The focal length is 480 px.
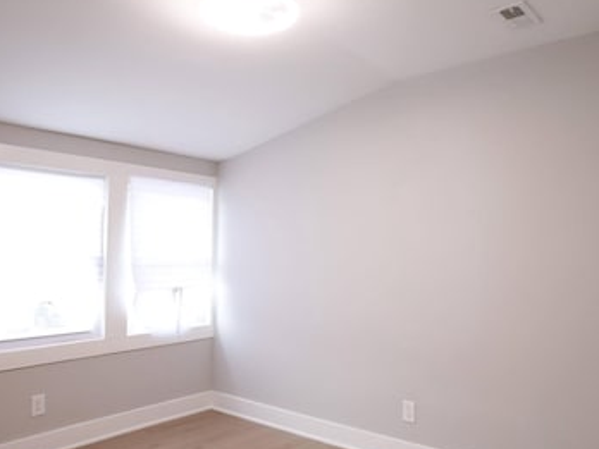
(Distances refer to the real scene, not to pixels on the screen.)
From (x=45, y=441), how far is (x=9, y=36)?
2.59 m

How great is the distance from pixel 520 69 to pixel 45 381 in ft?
12.1

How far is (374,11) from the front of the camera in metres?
2.48

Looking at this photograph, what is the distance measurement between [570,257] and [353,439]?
1.92m

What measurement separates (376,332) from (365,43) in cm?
191

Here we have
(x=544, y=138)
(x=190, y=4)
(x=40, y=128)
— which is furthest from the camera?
(x=40, y=128)

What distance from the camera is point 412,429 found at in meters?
3.19

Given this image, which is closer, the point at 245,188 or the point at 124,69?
the point at 124,69

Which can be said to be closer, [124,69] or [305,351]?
[124,69]

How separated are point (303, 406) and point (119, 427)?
142 cm

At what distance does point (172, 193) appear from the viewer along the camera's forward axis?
13.9 ft

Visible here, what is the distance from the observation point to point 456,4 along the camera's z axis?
2423 millimetres

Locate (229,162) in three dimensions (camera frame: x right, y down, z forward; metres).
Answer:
(-0.65, -0.57, 4.50)

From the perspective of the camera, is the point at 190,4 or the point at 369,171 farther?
the point at 369,171

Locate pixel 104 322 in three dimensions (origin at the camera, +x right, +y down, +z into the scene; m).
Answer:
(-1.50, 0.75, 3.68)

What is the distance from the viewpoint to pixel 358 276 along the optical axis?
11.6 feet

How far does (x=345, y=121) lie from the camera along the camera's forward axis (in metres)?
3.67

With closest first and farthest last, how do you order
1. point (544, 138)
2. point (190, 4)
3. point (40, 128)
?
point (190, 4) < point (544, 138) < point (40, 128)

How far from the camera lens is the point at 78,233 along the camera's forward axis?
11.9ft

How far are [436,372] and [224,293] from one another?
2091 millimetres

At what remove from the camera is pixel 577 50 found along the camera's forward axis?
2706 millimetres

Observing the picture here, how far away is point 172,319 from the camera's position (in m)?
4.15

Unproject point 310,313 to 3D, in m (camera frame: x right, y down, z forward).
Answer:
(0.09, 0.71, 3.80)
